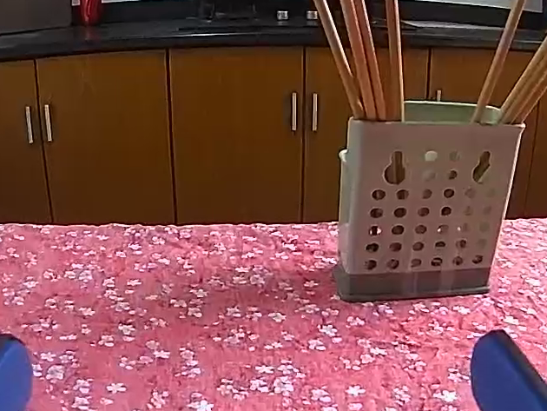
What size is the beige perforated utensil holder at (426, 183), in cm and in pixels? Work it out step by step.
Real span ≈ 15.3 cm
Edge pixels: (423, 295), (434, 102)
Span in pixels = √((434 − 423)² + (295 − 102)²) = 193 px
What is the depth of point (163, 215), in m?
1.560
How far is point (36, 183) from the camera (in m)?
1.484
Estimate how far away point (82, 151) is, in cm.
146.9
